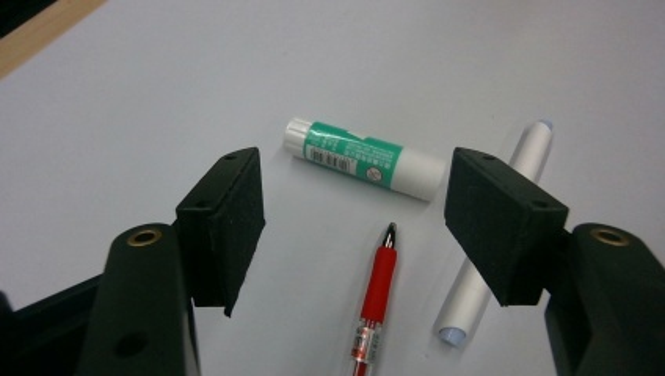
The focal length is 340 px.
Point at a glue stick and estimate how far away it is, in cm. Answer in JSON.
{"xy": [385, 163], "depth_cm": 19.2}
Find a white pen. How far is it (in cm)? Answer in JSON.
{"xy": [463, 309], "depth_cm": 16.4}
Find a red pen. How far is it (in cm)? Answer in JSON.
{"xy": [372, 315], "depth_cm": 16.7}
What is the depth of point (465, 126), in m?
0.226
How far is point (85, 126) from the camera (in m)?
0.258
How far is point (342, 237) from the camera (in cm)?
19.8
